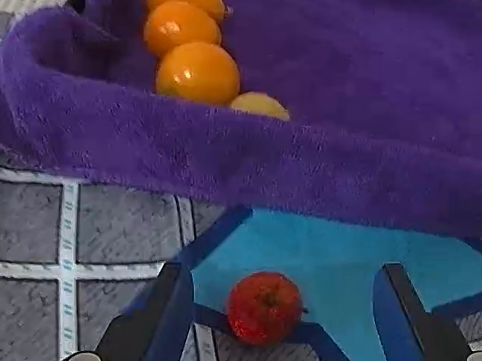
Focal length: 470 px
the small red fruit how wide
Give it in inches.

0.9 in

Find the real distance, not the image one, between the purple towel at pixel x=381, y=58 and the small red fruit at pixel x=263, y=305.
Options: 7.4 in | 12.7 in

7.4 in

